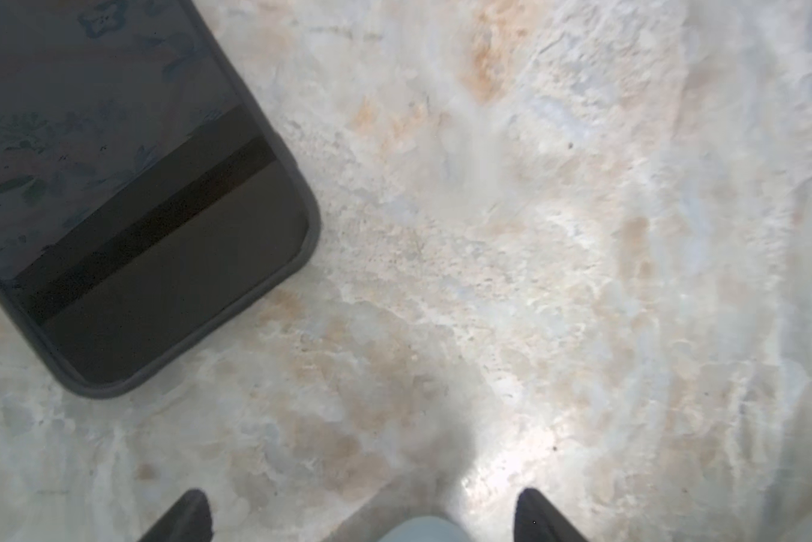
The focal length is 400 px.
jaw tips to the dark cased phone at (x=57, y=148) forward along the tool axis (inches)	1.5
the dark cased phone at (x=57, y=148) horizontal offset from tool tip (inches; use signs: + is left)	2.8
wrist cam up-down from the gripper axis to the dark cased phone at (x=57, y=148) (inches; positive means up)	2.8
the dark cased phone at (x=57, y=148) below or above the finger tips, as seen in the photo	above
